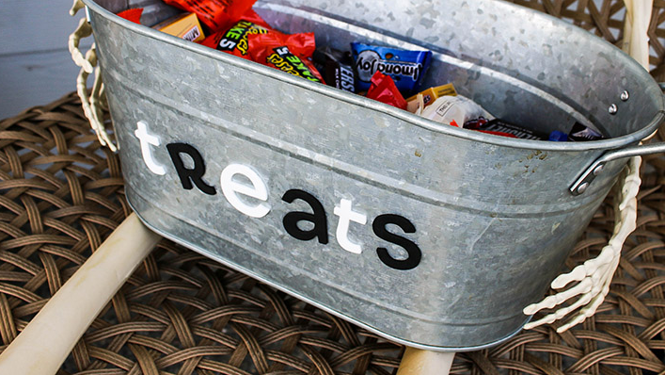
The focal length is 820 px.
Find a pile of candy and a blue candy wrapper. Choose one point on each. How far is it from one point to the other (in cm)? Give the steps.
Pile of candy: pixel (310, 63), depth: about 63.4 cm
Blue candy wrapper: pixel (390, 65), depth: about 63.8 cm
Offset across the image: about 6.2 cm
Depth offset = 63.8 - 63.4 = 0.4 cm
Straight-line distance = sqrt(offset across the image^2 + depth offset^2) = sqrt(6.2^2 + 0.4^2) = 6.2 cm
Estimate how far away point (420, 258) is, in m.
0.508
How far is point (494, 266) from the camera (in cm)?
51.2
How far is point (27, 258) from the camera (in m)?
0.605
